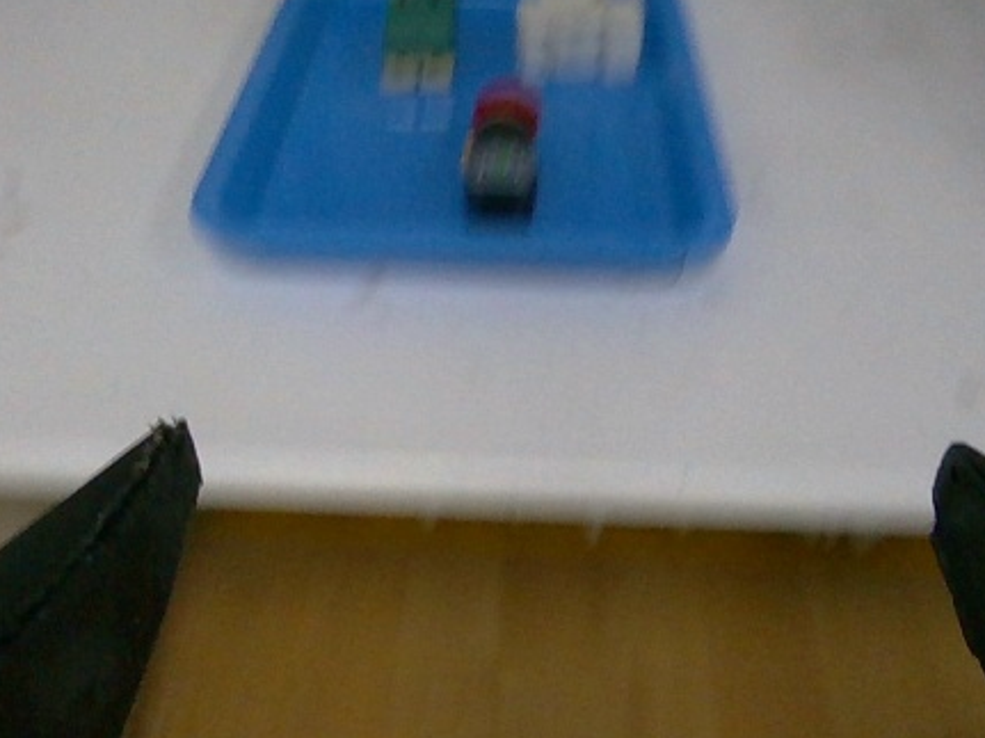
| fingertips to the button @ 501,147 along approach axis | 14.0 in |
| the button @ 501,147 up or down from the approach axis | down |
